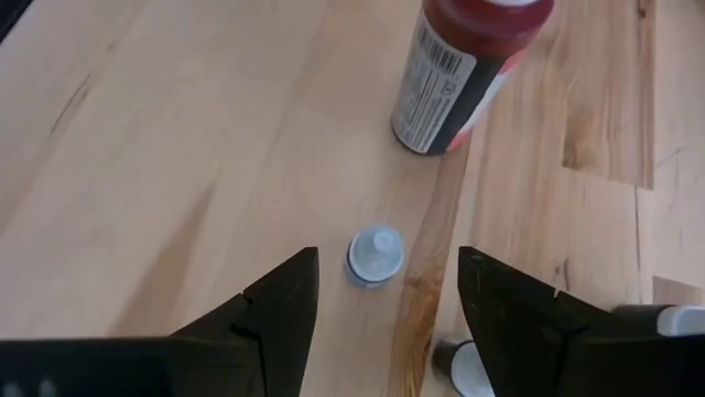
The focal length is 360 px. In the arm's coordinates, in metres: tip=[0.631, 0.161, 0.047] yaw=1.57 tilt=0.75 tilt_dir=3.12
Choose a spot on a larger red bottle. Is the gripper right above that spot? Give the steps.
Larger red bottle: at (468, 67)
Going straight down, the gripper lands at: (392, 259)
Gap right in the image ≈ 0.021 m
Gap up in the image ≈ 0.050 m
Image right, in the arm's axes = (cos(yaw), sin(yaw)) = (cos(1.57), sin(1.57)) = (0.001, 1.000)
Image up, in the arm's axes = (-sin(yaw), cos(yaw)) = (-1.000, 0.001)
Move = gap right × image right + gap up × image up = 0.021 × (0.001, 1.000) + 0.050 × (-1.000, 0.001) = (-0.050, 0.021) m
New position = tip + move = (0.631, 0.161) + (-0.050, 0.021) = (0.581, 0.182) m
Length of the move = √((-0.050)² + 0.021²) = 0.054 m
Lined up (within 0.02 m)? 0.054 ≥ 0.02, so no
